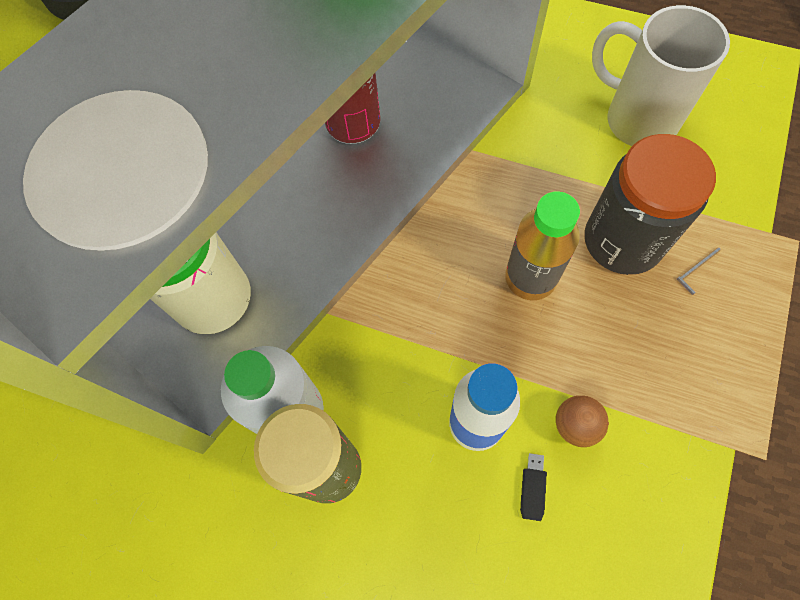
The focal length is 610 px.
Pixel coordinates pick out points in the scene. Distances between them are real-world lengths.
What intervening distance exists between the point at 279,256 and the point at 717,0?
5.928ft

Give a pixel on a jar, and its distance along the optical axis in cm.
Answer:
(649, 203), 43.7 cm

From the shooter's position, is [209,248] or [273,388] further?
[209,248]

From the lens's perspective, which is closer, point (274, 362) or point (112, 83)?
point (112, 83)

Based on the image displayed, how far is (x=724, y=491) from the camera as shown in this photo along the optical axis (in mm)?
473

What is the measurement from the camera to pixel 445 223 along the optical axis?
56.6cm

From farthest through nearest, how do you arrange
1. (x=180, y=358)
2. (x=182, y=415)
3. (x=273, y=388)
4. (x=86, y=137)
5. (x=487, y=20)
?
(x=487, y=20)
(x=180, y=358)
(x=182, y=415)
(x=273, y=388)
(x=86, y=137)

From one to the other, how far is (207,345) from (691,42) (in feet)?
1.620

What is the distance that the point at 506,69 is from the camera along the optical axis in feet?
1.959

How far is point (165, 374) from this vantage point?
1.669 ft

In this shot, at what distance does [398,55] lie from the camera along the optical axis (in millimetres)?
619

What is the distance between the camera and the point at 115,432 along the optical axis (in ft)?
1.669

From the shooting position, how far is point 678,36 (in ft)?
1.765

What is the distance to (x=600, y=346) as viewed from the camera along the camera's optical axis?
51.8 cm

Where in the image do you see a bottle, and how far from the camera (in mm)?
(264, 385), 389 mm

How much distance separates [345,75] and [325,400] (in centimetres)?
27.1

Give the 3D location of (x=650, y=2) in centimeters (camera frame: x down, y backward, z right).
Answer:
(-86.6, -178.4, 72.9)

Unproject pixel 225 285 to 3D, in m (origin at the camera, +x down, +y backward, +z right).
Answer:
(-0.011, -0.468, -0.133)

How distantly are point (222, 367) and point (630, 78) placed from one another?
1.408 ft
